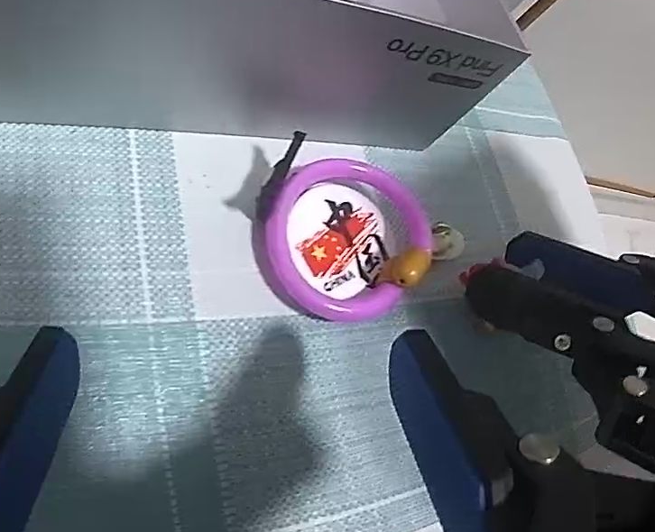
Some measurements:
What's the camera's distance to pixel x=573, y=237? 9.8 inches
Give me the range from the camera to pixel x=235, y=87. 5.8 inches
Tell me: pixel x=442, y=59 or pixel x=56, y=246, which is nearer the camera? pixel x=56, y=246
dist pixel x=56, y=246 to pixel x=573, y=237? 8.7 inches
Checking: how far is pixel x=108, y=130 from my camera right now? 5.9 inches
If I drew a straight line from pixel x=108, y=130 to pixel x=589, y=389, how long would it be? 6.2 inches
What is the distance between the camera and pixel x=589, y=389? 5.6 inches
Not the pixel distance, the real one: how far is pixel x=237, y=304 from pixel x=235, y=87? 2.4 inches
